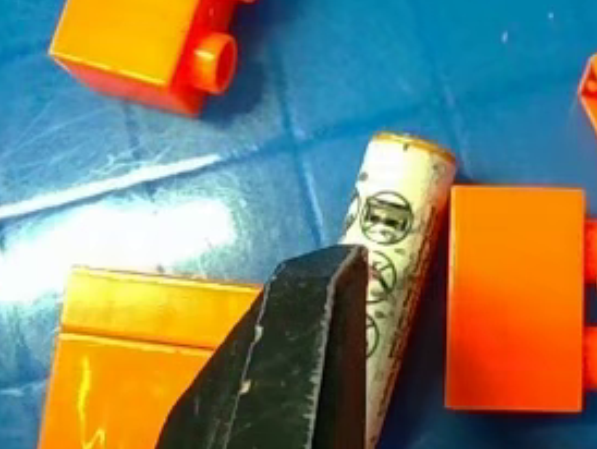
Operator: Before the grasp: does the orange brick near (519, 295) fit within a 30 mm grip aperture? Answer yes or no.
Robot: Yes
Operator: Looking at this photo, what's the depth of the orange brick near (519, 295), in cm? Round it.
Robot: Roughly 11 cm
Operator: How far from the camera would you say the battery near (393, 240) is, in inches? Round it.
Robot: Roughly 5 in
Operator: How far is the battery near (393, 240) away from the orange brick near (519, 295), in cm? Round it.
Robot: Roughly 2 cm
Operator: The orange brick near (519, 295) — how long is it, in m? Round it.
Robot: Roughly 0.03 m
